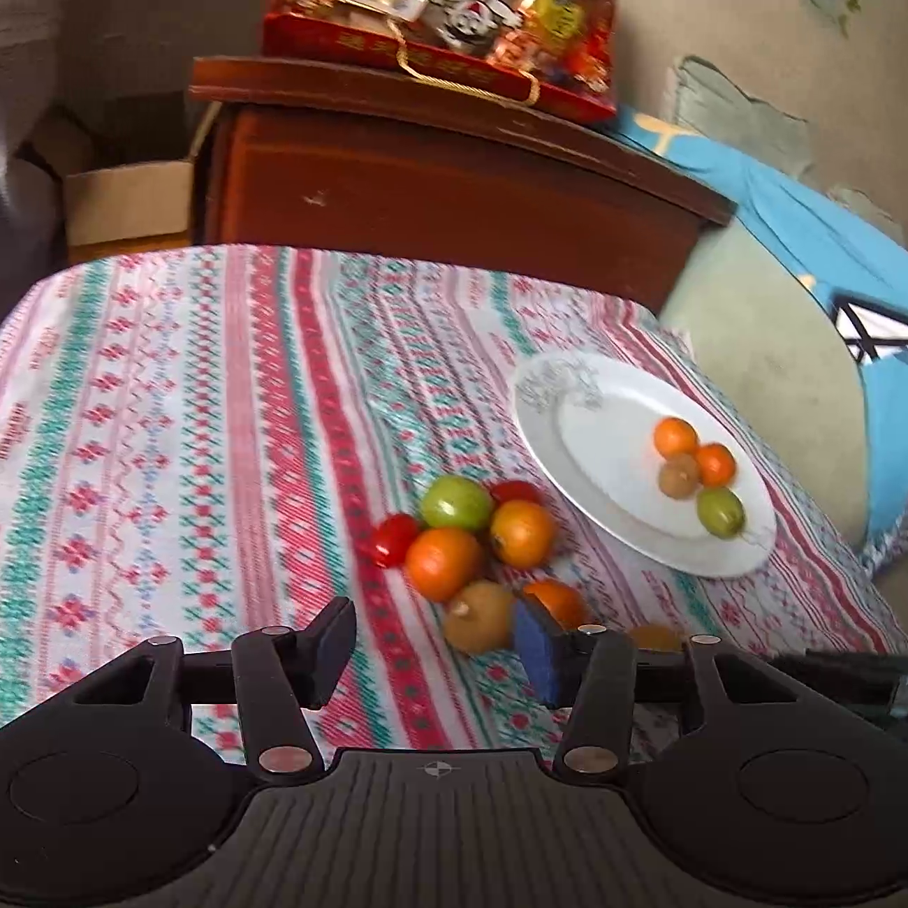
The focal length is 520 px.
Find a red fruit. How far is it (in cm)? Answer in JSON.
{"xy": [390, 543], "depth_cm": 21.0}
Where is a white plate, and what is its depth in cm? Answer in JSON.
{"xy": [587, 414], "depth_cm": 34.0}
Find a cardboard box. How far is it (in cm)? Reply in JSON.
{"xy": [133, 206], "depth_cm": 36.0}
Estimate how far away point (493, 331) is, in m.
0.386
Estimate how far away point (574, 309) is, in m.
0.449
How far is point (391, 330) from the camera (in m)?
0.342
